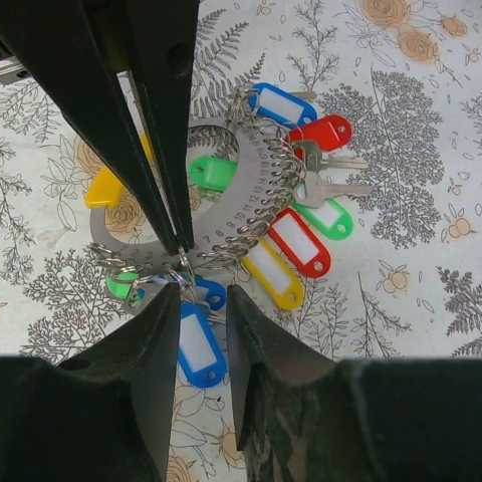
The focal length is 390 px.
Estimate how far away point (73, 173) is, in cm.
23.4
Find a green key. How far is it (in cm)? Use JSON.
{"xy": [211, 173], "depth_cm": 23.6}
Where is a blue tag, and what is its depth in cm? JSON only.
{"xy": [291, 110], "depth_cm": 24.9}
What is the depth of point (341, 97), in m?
0.266
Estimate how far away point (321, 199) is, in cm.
24.0
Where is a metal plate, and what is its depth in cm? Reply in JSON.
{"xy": [219, 223], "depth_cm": 19.0}
